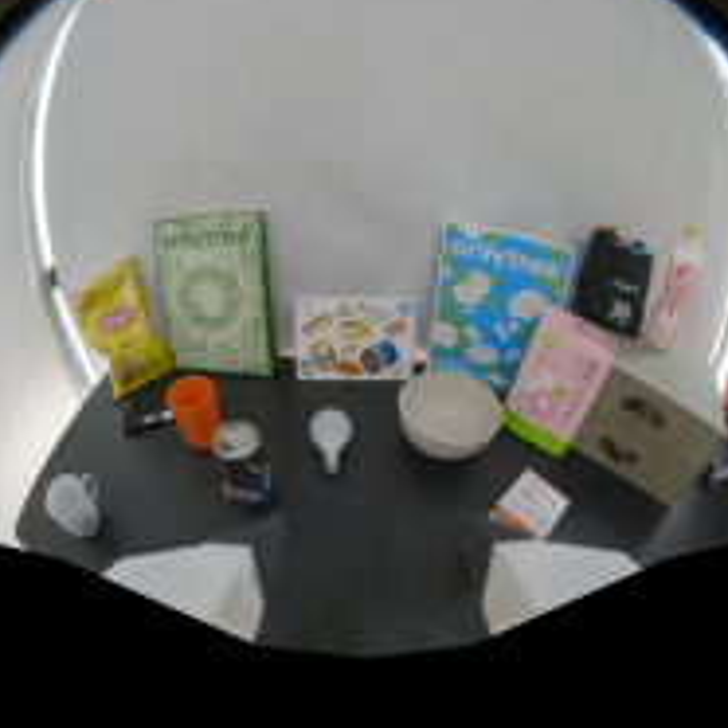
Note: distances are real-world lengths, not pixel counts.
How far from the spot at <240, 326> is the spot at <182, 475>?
26.8 cm

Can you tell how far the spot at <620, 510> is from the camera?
36.7 cm

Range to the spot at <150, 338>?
54.9 cm

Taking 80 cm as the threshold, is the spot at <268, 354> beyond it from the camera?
no

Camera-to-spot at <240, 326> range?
55.9 cm

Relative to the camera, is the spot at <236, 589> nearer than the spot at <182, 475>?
yes

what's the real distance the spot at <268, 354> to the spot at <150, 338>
23.4 cm

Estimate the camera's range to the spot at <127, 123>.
35.8 cm

